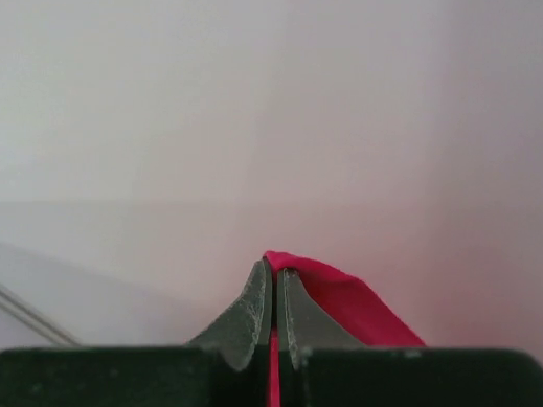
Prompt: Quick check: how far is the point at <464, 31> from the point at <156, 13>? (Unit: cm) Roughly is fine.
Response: 30cm.

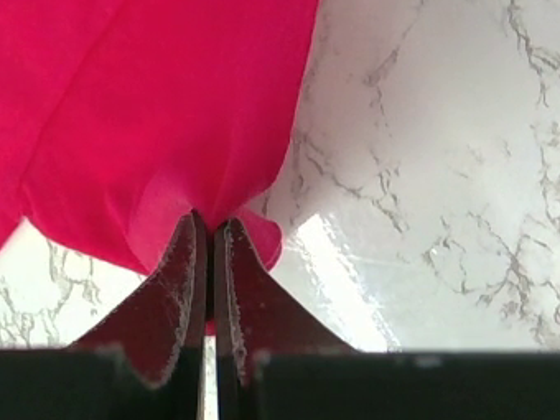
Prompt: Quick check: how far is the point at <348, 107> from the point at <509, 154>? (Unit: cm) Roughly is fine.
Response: 6cm.

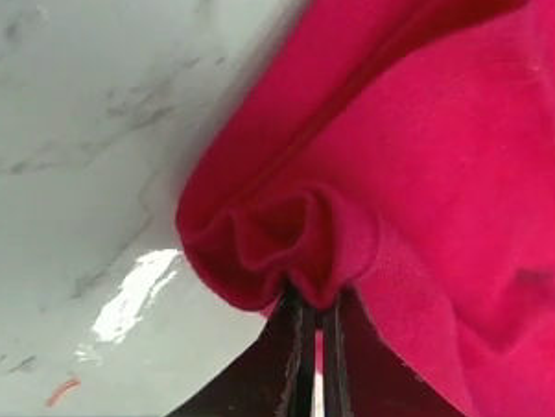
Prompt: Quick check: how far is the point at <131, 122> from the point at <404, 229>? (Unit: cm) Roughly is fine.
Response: 8cm.

